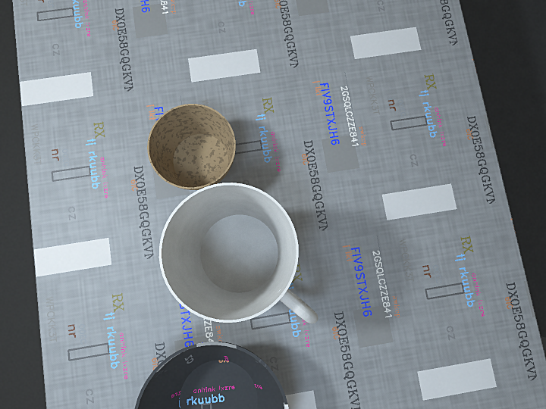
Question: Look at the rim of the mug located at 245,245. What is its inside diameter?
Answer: 9.6 cm.

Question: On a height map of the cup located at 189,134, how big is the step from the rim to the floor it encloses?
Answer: 5.5 cm.

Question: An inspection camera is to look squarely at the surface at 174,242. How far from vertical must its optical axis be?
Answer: 87°.

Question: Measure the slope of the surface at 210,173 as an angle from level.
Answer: 0°.

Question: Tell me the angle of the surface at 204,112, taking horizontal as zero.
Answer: 83°.

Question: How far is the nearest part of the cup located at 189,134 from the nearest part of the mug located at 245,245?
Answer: 2.0 cm.

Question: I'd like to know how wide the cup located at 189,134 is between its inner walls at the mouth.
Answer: 7.8 cm.

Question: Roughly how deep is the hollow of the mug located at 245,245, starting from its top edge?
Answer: 12.7 cm.

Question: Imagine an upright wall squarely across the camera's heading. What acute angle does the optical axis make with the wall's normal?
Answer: 82°.

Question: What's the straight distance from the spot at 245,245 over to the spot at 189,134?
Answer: 13.1 cm.

